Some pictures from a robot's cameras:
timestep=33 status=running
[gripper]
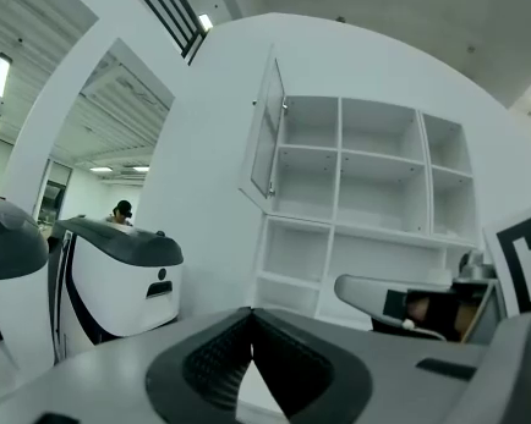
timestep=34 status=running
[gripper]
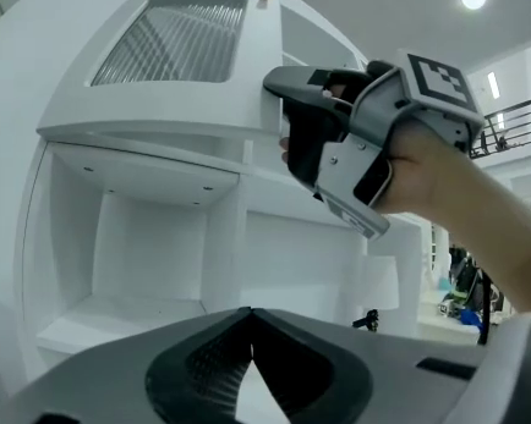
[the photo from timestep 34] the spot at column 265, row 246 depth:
0.54m
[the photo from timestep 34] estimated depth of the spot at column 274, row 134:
0.16m
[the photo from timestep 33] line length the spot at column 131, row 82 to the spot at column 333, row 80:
2.06m
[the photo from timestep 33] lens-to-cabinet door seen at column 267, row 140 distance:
0.66m
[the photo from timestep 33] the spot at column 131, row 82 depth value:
1.50m
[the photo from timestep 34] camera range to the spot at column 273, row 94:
0.17m
